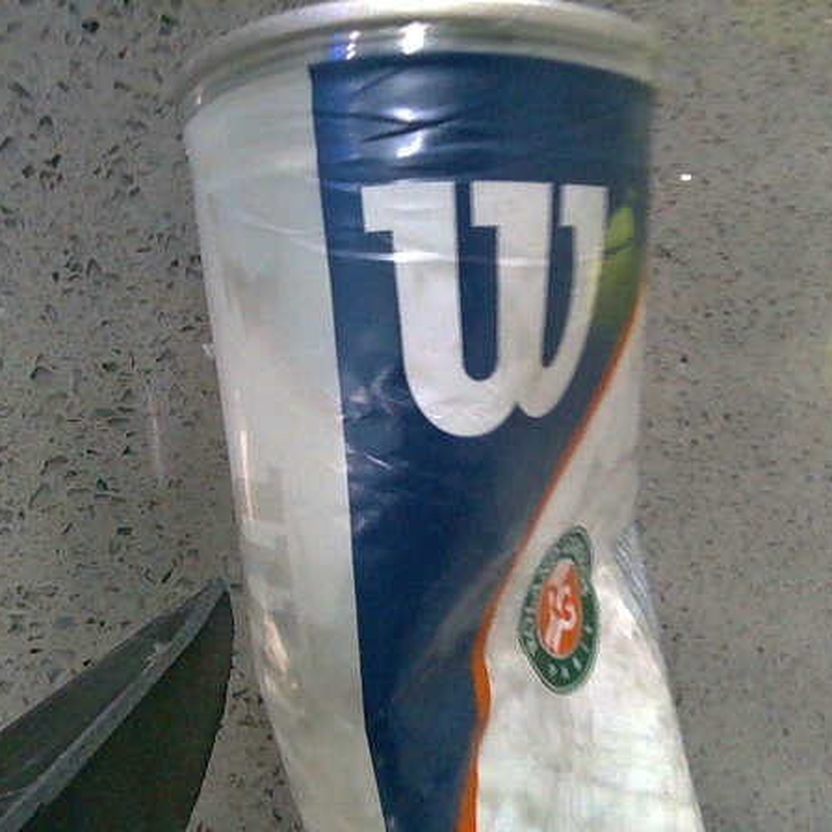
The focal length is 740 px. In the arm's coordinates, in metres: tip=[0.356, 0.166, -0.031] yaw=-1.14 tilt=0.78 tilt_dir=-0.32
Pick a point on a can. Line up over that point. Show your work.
Can: at (396, 515)
Where the gripper would land: (526, 605)
Offset right in the image ~ -0.023 m
Offset up in the image ~ 0.014 m
Image right, in the arm's axes = (cos(yaw), sin(yaw)) = (cos(-1.14), sin(-1.14)) = (0.418, -0.909)
Image up, in the arm's axes = (-sin(yaw), cos(yaw)) = (0.909, 0.418)
Move = offset right * image right + offset up * image up = -0.023 * (0.418, -0.909) + 0.014 * (0.909, 0.418) = (0.003, 0.027) m
Target = tip + move = (0.356, 0.166) + (0.003, 0.027) = (0.359, 0.193) m
Distance to move = sqrt(0.003**2 + 0.027**2) = 0.027 m
Lined up before moving (within 0.02 m)? 0.027 >= 0.02, so no
